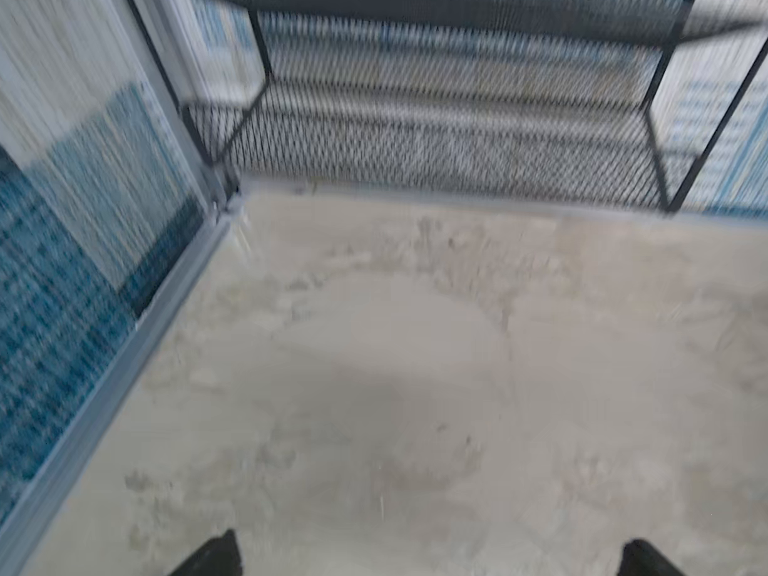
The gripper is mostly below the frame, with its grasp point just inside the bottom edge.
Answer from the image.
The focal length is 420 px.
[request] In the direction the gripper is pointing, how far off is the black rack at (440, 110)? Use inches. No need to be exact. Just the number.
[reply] 13
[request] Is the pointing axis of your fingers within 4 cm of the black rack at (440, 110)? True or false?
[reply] False.
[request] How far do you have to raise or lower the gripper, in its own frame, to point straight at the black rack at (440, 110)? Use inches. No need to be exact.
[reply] up: 3
